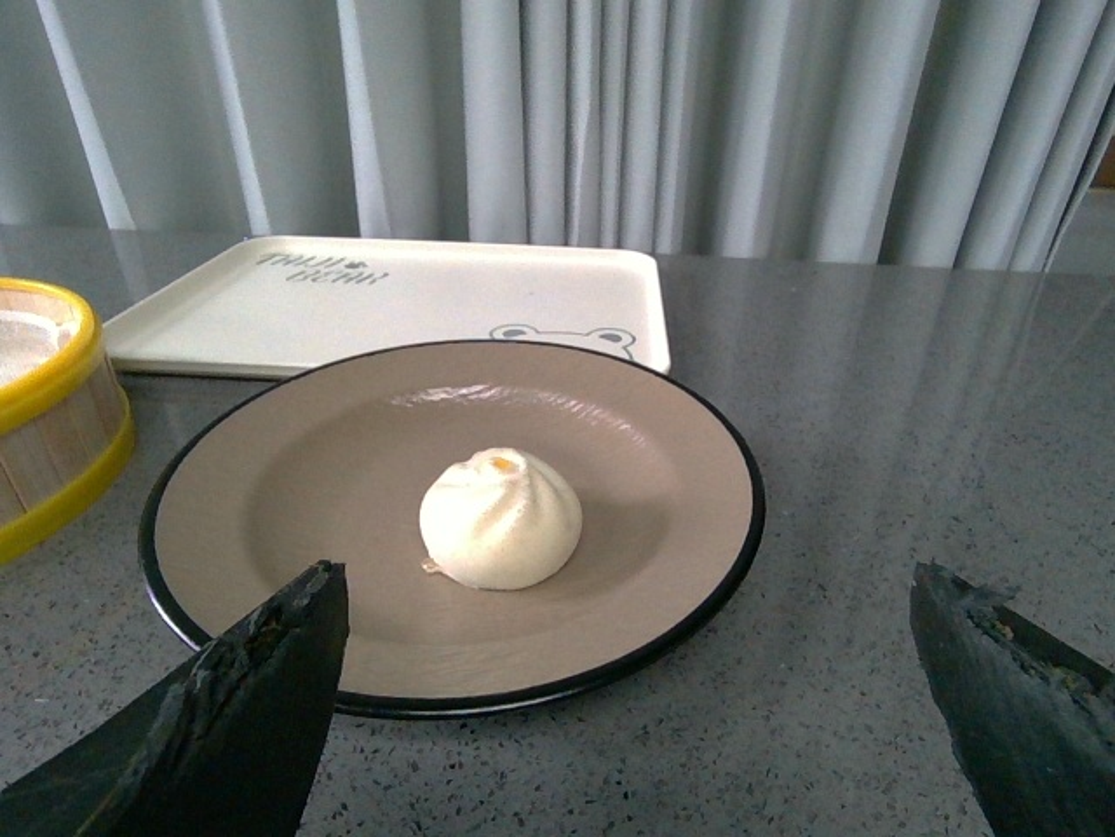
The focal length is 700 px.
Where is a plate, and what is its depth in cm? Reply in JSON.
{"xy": [263, 490], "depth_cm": 27.4}
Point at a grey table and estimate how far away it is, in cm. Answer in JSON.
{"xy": [906, 401], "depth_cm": 42.4}
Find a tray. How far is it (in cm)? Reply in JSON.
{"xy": [385, 297], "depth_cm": 56.4}
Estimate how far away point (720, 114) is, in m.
0.64
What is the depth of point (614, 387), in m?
0.33
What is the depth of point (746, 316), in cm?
54.9
